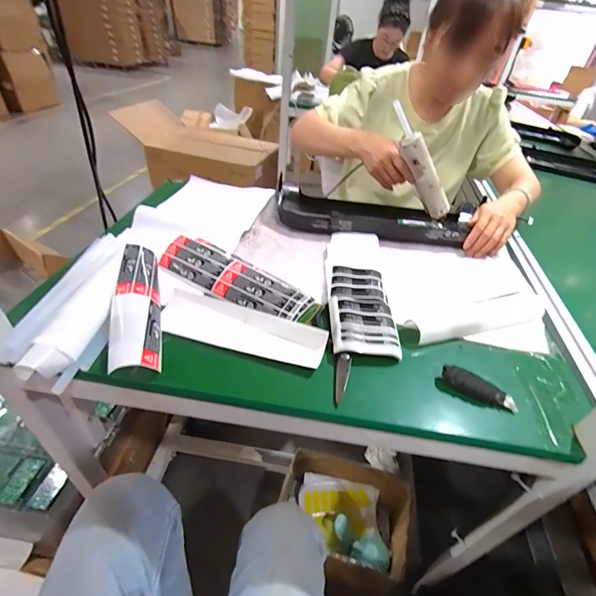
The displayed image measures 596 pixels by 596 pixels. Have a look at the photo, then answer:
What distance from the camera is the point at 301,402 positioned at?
16.69 inches

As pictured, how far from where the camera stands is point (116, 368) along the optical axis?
0.412m

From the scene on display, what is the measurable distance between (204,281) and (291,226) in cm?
23.1

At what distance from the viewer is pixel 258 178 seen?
2057 millimetres

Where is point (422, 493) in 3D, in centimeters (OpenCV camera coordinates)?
(40.7, 64.1, 109.8)

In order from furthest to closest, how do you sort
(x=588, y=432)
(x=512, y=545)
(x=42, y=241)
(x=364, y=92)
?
(x=42, y=241) > (x=512, y=545) > (x=364, y=92) > (x=588, y=432)

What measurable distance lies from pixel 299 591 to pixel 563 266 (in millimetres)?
2419

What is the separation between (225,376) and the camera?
457 millimetres

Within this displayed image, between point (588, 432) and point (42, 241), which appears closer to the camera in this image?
point (588, 432)

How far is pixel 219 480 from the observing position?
1103 millimetres

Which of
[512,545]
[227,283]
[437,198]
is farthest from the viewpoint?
[512,545]

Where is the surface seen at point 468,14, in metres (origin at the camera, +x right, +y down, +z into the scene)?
(0.311, -0.515, 0.668)

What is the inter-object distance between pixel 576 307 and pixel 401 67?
1.982 meters

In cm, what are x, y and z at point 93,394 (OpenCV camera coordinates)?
(-26.6, 12.7, 45.6)

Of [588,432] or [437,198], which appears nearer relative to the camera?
[588,432]

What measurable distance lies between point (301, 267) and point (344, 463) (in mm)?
678

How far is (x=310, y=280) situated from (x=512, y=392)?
0.344 meters

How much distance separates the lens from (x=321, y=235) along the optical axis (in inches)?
28.29

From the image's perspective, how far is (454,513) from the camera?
102.1cm

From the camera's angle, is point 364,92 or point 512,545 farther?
point 512,545

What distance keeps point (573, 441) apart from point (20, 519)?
98.8 cm

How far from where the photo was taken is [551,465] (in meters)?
0.413

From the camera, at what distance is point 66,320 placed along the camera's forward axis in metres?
0.463
